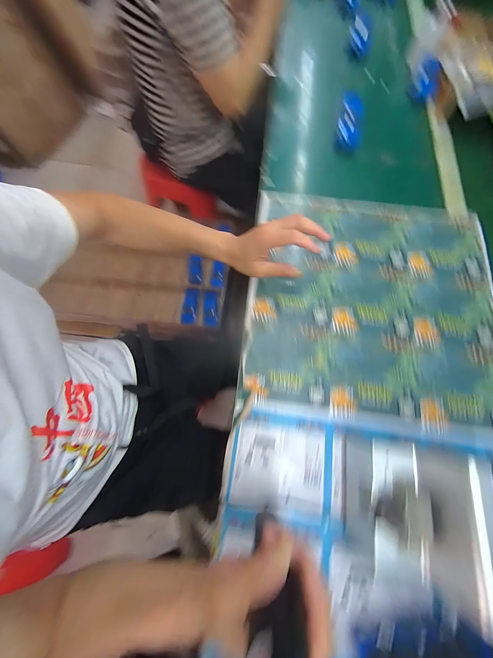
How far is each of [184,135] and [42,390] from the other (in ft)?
2.431

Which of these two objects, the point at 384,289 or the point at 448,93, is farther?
the point at 448,93

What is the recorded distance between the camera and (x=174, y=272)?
0.873m

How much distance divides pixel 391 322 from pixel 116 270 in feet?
2.991

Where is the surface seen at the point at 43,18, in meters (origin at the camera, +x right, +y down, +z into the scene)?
(-1.113, -1.698, 1.285)

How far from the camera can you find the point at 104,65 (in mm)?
862

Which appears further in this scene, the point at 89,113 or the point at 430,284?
the point at 89,113

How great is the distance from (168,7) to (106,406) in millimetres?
750

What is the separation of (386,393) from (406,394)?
3.3 centimetres

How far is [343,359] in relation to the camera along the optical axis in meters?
0.401

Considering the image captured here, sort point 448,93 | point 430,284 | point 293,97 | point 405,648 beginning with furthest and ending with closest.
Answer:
point 293,97 > point 448,93 > point 430,284 > point 405,648

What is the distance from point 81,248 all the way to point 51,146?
133.1cm

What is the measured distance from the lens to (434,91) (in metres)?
0.584

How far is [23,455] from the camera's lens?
0.819 feet

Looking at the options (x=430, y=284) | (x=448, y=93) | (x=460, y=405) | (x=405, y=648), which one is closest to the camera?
(x=405, y=648)

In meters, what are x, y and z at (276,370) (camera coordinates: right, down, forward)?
(0.051, 0.070, 0.394)

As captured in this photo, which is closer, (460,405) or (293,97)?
(460,405)

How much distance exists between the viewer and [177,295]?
0.862m

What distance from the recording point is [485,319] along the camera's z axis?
426 mm

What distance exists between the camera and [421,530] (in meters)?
0.257

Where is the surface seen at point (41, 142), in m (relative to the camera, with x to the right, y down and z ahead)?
(-1.338, -1.220, 1.534)

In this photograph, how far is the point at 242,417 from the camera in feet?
1.214

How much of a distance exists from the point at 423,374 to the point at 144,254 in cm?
92.6
